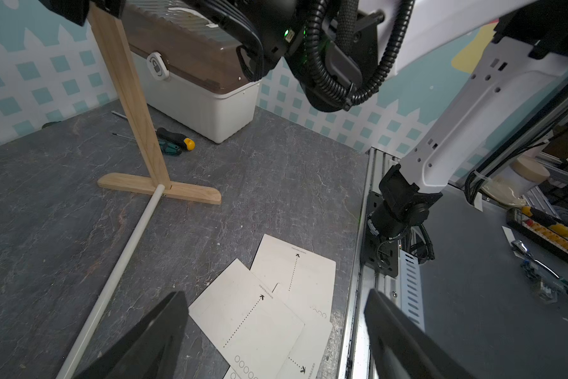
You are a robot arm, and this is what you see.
You're trying to reach the white rod @ (x=69, y=366). Move left or right?
Answer: left
How far back from the lens is the white rod @ (x=69, y=366) in cm? Number only.
Answer: 23.6
The white rod @ (x=69, y=366) - up or down from the tool axis in the wrist image?
Answer: down
